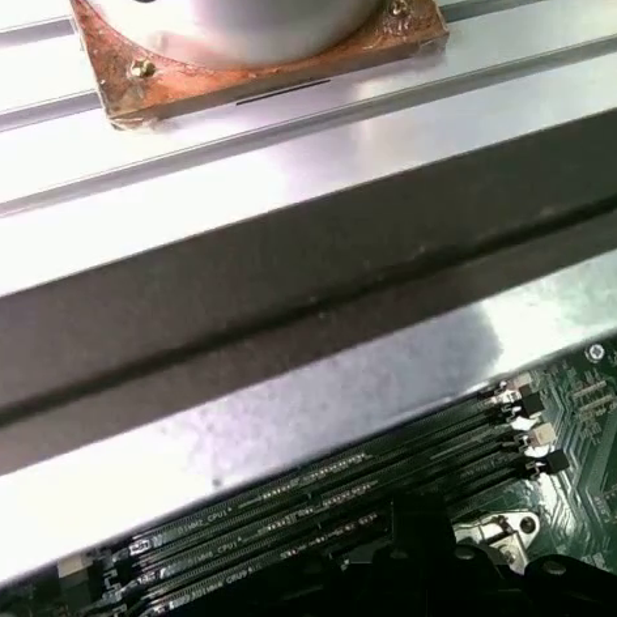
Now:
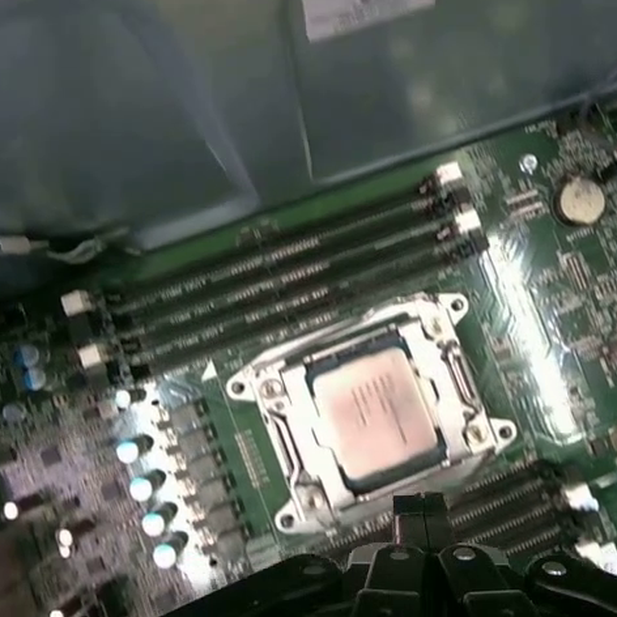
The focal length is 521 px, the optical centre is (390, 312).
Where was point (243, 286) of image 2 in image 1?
[278, 516]
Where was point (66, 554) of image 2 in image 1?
out of view
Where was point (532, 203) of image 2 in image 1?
[601, 396]
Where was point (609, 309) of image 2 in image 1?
out of view
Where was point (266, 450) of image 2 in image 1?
out of view
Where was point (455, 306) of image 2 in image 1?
[525, 526]
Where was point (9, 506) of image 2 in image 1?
out of view
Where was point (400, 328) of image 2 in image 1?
hidden
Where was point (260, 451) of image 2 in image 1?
out of view
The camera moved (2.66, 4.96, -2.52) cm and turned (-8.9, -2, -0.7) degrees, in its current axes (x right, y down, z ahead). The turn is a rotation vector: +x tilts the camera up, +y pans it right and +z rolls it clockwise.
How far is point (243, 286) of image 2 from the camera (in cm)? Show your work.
Same point in image 1: (278, 516)
Lens distortion: small
Without the rotation = (278, 516) rotated by (8.9, 2, 0.7) degrees = (300, 425)
Parallax in y = 425 − 286 = 139 px
Pixels from centre = 425 − 312 = 113 px
Depth = (focal length × move down − pixels from centre × move ahead) ÷ parallax = (521 × 4.96 − 113 × (-2.52)) ÷ 139 = (2584.16 − (-284.76)) ÷ 139 = 2868.92 ÷ 139 = 20.6 cm
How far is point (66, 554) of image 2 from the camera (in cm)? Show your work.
Same point in image 1: out of view, so can't triangulate
Depth ≈ 19.2 cm
